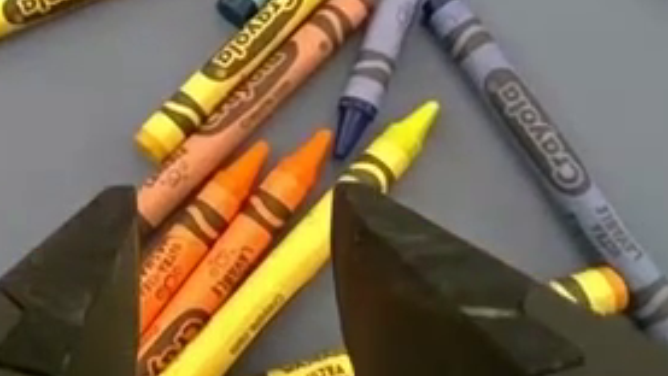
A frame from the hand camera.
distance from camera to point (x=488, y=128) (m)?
That's 0.173 m.
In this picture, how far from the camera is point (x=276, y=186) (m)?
0.158 m from the camera.
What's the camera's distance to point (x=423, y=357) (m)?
About 0.083 m from the camera.
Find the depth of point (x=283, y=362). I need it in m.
Its depth is about 0.155 m.
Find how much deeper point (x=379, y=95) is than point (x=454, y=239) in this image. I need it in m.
0.075 m.
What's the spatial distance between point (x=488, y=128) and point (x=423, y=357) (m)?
Close to 0.098 m.
